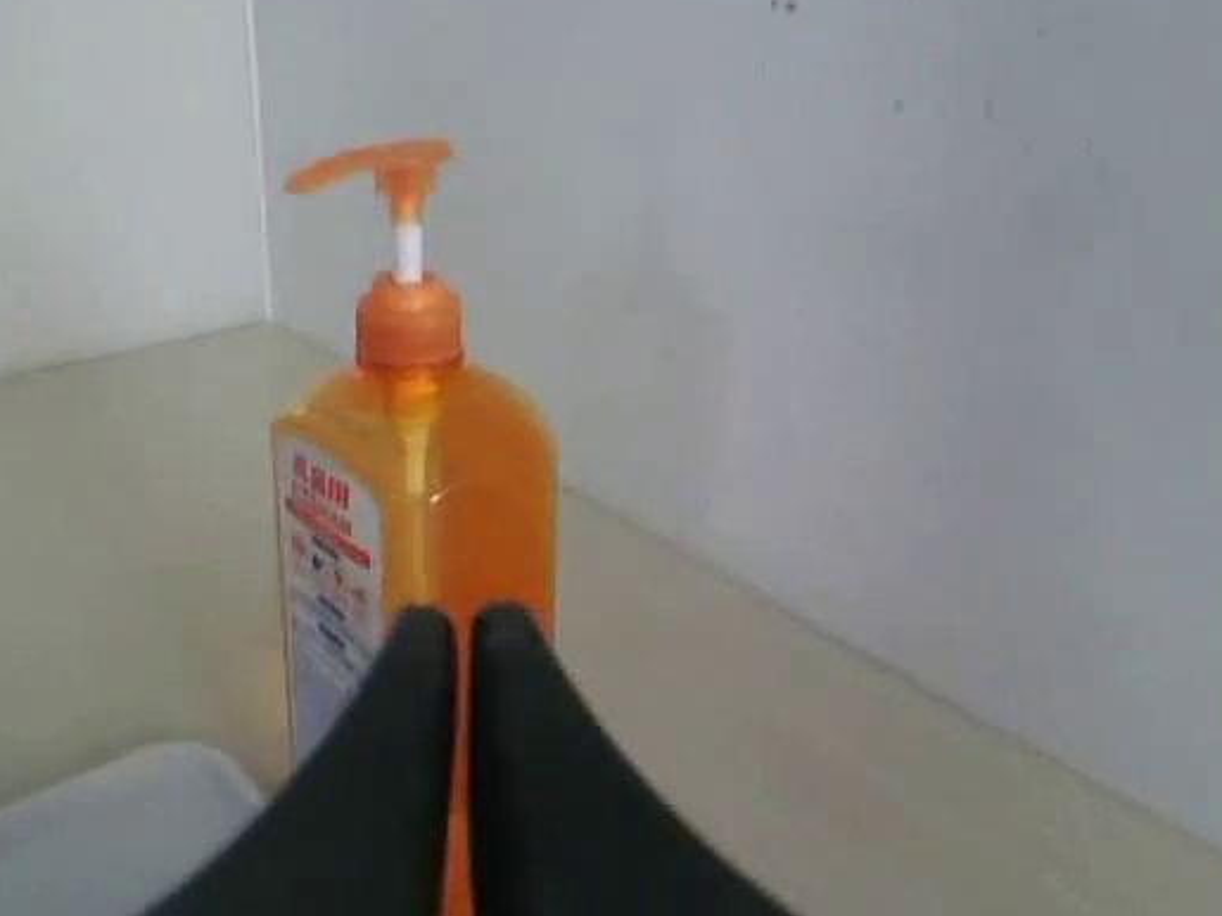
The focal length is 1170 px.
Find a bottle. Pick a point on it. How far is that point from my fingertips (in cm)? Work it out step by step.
Where the fingertips would meet: pixel (477, 681), depth ~ 12.0 cm
Bottle: pixel (416, 463), depth ~ 36.6 cm
Forward = object depth - fingertip depth = 36.6 - 12.0 = 24.6 cm
Right of the fingertips ~ -2.0 cm
Down from the fingertips ~ -0.3 cm
Distance = sqrt(forward**2 + right**2 + down**2) = sqrt(24.6**2 + (-2.0)**2 + (-0.3)**2) = 24.7 cm
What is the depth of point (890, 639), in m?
0.571
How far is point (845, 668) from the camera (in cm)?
57.7
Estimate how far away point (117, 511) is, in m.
0.726
